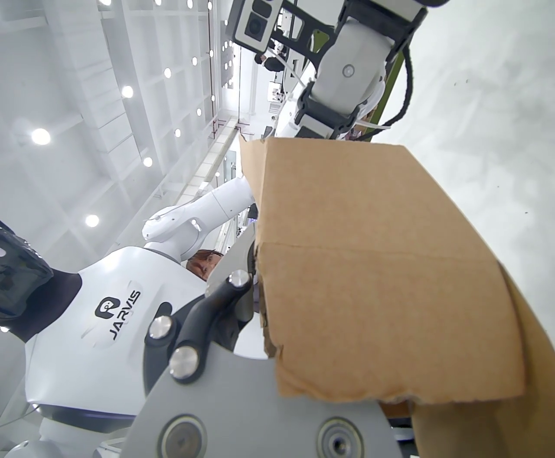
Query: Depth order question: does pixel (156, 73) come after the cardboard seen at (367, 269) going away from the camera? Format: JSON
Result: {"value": true}
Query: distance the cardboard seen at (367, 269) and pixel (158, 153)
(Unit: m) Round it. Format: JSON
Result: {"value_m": 6.2}
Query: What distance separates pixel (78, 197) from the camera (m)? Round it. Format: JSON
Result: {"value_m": 3.8}
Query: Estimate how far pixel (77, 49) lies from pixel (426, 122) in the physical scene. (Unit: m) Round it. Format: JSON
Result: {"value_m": 5.4}
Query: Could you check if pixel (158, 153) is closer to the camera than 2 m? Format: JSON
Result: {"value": false}
